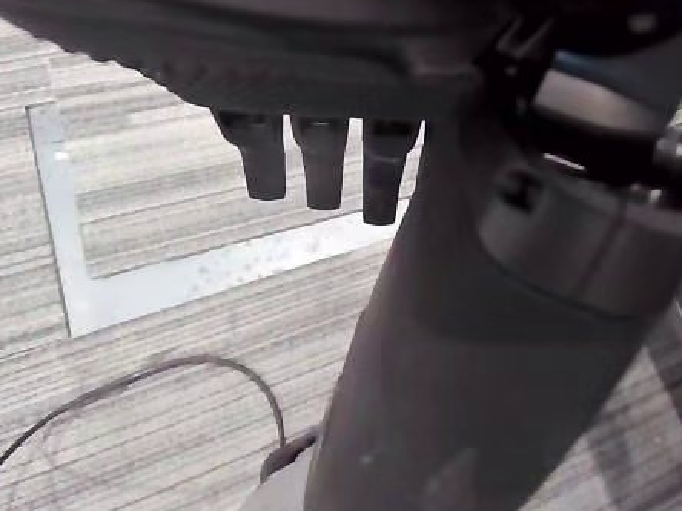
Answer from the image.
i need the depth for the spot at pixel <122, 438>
58.7 cm.

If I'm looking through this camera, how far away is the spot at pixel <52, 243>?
65.1 cm.

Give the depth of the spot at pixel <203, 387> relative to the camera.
61.3 cm.

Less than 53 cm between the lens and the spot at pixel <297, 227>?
No.

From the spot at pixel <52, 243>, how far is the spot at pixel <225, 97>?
68.1 cm.

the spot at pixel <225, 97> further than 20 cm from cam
No.

